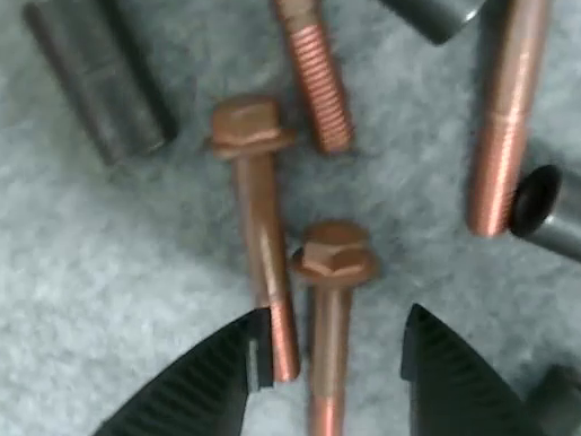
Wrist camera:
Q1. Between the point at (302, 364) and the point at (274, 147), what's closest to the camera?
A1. The point at (274, 147).

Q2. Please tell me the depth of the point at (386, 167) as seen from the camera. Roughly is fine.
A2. 5 inches.

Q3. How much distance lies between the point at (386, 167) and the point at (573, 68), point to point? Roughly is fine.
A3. 2 inches.

